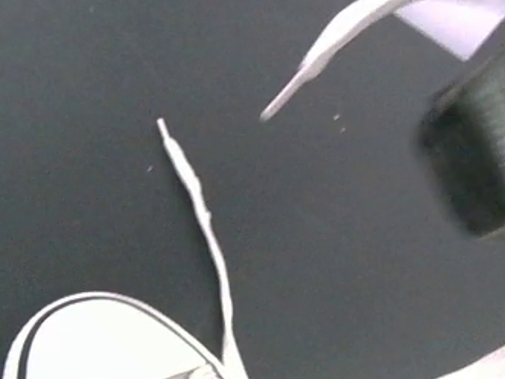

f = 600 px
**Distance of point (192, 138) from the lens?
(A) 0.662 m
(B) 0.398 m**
(B)

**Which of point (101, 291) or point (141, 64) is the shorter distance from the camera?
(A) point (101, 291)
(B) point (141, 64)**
(A)

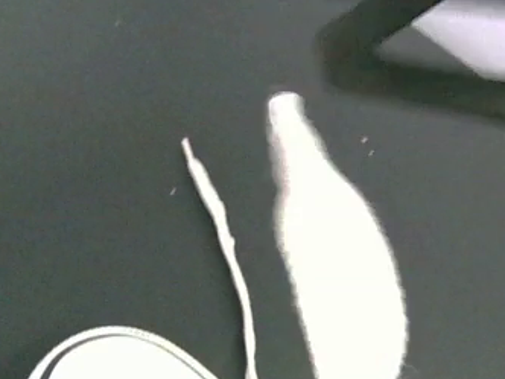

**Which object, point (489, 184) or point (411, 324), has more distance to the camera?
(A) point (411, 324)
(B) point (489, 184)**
(B)

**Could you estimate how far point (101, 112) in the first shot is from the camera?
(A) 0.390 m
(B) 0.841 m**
(A)

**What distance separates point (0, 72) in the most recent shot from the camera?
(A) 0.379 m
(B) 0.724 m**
(A)

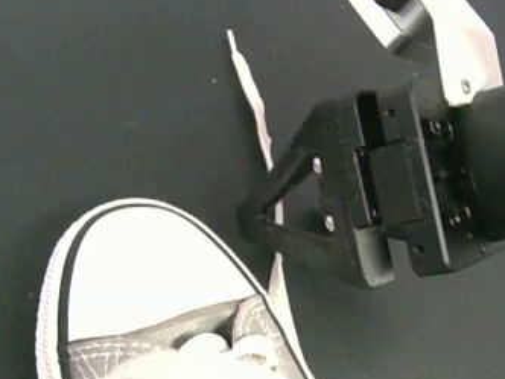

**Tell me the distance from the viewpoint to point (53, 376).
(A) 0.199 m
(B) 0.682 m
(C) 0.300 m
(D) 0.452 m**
(A)

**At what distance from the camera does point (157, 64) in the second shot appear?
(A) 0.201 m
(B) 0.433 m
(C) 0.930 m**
(B)

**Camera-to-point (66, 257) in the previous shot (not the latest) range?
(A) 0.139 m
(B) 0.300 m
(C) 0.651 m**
(B)

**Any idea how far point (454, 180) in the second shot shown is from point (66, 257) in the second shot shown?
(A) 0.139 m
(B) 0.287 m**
(B)

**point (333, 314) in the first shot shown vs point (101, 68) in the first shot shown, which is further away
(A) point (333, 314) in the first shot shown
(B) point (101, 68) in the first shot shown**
(B)

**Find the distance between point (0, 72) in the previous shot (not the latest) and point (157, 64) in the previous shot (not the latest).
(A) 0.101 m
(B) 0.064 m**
(A)

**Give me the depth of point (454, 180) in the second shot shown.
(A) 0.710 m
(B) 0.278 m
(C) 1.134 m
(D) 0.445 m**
(D)

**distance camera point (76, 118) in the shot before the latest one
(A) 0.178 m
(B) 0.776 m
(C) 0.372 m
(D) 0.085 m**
(C)

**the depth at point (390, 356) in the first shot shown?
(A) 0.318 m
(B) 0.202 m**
(A)

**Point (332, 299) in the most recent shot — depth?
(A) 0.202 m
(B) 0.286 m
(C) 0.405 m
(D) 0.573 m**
(B)

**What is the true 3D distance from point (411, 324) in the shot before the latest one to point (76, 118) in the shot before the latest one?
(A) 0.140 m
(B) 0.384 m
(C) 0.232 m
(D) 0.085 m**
(C)

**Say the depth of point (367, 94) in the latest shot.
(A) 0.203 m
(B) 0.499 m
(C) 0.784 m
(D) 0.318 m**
(A)

